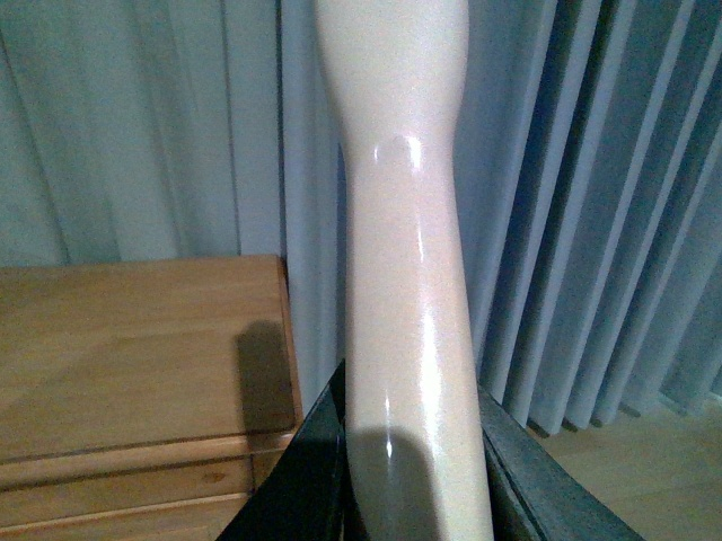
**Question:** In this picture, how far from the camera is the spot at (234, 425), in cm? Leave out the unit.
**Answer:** 44.9

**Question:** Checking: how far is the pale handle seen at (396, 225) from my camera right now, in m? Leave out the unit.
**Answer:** 0.083

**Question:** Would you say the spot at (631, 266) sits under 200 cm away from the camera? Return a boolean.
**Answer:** True

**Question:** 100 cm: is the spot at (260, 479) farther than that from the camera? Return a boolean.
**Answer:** False

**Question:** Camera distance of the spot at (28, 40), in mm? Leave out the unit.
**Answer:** 596

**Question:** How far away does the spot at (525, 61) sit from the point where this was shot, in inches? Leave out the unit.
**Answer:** 27.4

